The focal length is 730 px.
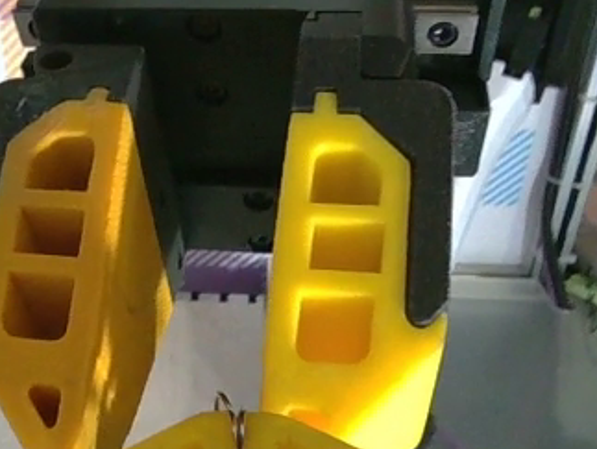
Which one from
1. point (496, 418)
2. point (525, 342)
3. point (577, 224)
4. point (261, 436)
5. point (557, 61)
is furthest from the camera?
point (577, 224)

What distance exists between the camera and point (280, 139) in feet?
0.489

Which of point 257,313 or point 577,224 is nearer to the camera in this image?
point 257,313

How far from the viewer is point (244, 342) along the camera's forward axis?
0.674m

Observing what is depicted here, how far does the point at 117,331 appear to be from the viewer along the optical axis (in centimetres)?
11.5

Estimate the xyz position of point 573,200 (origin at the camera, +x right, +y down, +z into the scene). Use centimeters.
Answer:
(27.7, -2.5, 76.1)

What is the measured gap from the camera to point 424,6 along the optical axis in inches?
5.57

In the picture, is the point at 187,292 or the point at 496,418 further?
the point at 187,292

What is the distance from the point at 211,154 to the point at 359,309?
0.060m

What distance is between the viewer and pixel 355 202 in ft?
0.394

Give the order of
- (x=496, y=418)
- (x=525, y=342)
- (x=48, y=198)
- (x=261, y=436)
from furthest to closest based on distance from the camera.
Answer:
(x=525, y=342) > (x=496, y=418) > (x=48, y=198) > (x=261, y=436)

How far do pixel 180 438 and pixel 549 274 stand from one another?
29.38 inches

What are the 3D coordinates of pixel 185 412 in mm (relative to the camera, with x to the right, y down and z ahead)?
(-92, 153, 593)

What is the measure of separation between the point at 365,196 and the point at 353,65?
2.2 centimetres

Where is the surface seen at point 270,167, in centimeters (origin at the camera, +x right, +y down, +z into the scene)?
(-0.6, -1.2, 15.6)

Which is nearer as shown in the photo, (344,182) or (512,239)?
(344,182)

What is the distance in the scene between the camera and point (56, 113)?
11.9cm

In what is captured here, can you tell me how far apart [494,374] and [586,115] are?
25.9 cm

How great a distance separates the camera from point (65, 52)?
5.14 inches

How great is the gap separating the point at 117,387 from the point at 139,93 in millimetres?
50

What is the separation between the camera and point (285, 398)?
10.1cm

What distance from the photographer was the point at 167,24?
0.431 feet

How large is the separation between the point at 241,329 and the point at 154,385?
0.107 m
